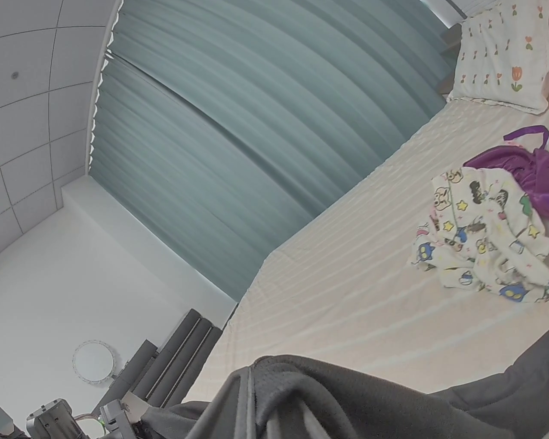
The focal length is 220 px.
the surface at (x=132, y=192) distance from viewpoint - 2.45 meters.
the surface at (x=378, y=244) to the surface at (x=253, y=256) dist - 1.81 meters.
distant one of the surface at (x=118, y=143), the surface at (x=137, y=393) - The surface at (x=118, y=143).
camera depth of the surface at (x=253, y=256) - 2.37 meters.
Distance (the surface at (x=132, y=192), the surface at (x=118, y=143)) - 0.63 meters.
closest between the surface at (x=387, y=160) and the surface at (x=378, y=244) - The surface at (x=378, y=244).
